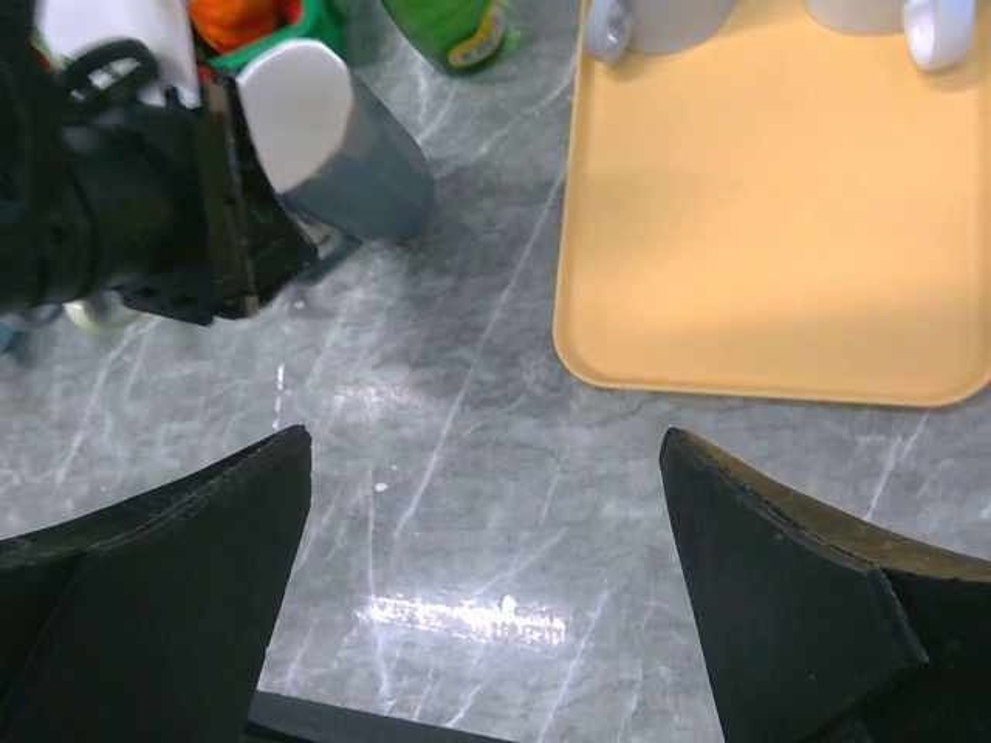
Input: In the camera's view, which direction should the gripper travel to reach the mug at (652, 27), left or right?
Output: Right
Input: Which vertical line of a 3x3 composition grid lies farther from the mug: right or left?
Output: Left
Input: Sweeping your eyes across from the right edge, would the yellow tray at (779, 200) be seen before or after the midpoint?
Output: Before
